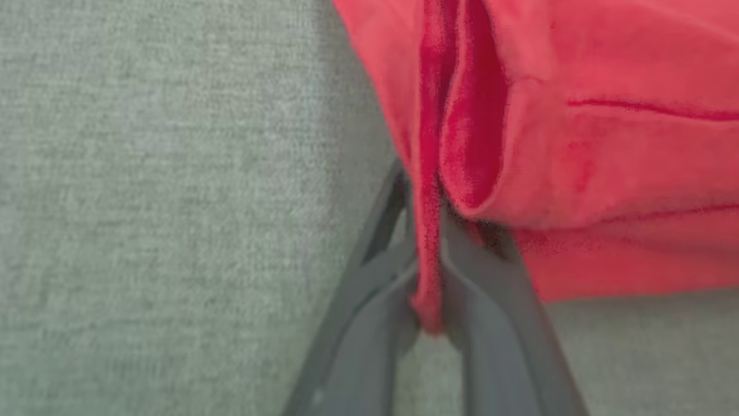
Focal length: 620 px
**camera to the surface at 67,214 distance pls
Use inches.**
Roughly 5.0 inches

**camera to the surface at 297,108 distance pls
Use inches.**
Roughly 5.8 inches

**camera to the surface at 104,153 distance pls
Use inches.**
Roughly 5.3 inches

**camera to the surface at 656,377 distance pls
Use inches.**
Roughly 4.9 inches

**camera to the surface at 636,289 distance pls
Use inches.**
Roughly 5.2 inches

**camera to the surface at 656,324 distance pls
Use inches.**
Roughly 5.2 inches

